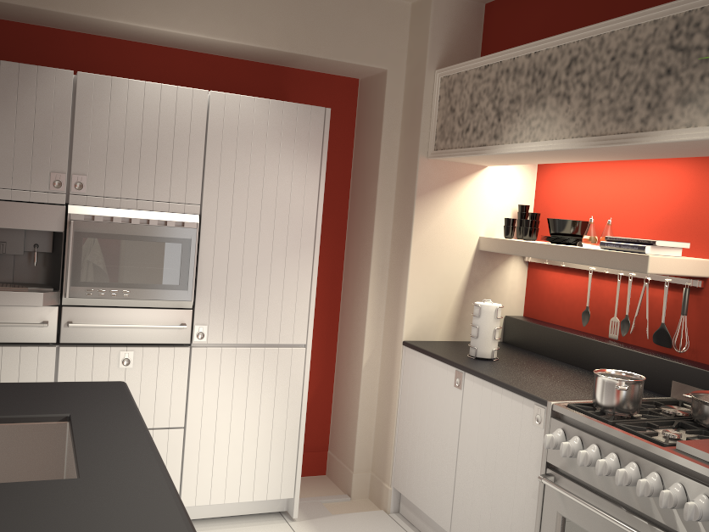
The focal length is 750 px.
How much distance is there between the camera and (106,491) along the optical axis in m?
1.76

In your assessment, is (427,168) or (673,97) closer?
(673,97)

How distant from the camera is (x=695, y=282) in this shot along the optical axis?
134 inches

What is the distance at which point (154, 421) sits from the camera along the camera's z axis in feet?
12.5

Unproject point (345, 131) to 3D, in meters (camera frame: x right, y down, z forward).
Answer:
(-0.06, -0.87, 4.84)

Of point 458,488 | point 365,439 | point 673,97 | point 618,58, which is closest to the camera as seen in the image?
point 673,97

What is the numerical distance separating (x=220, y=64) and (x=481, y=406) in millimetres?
2512

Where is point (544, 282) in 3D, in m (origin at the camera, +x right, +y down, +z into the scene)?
(1.14, 0.10, 4.50)

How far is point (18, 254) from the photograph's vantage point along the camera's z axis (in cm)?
362

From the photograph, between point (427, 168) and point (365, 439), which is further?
point (365, 439)

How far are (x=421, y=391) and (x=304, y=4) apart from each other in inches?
88.8

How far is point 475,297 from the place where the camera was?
4.52m

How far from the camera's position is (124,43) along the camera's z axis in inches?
168

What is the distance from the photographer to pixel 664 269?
328cm

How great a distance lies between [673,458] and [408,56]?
2837mm

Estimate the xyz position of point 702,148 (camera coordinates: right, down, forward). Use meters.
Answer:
(1.30, -0.44, 2.77)

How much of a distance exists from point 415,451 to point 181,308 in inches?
58.8

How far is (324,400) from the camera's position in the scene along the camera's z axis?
4970mm

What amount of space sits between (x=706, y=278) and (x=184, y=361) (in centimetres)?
255

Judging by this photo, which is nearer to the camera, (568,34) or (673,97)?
(673,97)

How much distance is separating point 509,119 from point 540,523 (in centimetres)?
183

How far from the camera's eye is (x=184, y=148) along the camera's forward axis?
374cm

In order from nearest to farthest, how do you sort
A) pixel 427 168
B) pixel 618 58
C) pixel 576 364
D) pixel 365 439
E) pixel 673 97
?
pixel 673 97, pixel 618 58, pixel 576 364, pixel 427 168, pixel 365 439
